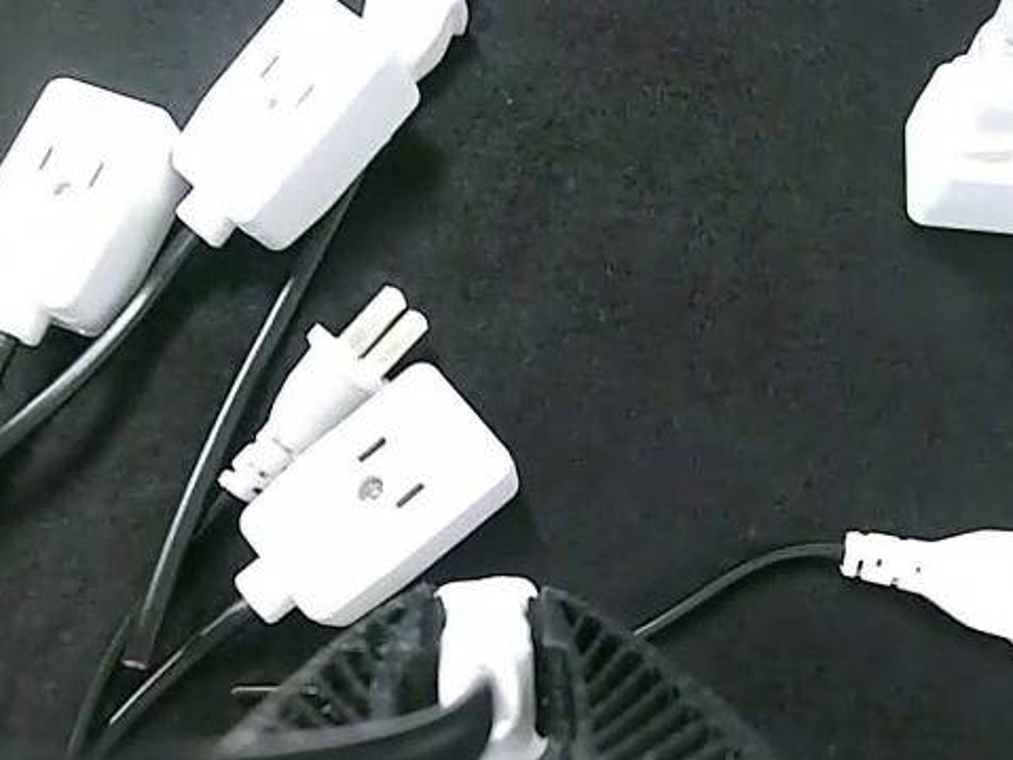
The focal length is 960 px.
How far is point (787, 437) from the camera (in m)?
0.201
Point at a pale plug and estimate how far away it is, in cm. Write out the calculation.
Pixel: (324, 380)
Opposite edges: (220, 483), (404, 299)
Apparent size = √((404 - 220)² + (483 - 299)²) = 260 px
Actual size ≈ 5.3 cm
Depth = focal length × actual size / apparent size = 960 × 5.3 / 260 = 19.6 cm
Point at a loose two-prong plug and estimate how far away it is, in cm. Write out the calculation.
Pixel: (992, 585)
Opposite edges: (989, 530), (994, 638)
Apparent size = √((994 - 989)² + (638 - 530)²) = 108 px
Actual size ≈ 2.0 cm
Depth = focal length × actual size / apparent size = 960 × 2.0 / 108 = 17.8 cm
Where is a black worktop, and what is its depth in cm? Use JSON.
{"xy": [739, 360], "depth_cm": 20.6}
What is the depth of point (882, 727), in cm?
18.6
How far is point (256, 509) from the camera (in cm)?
18.4
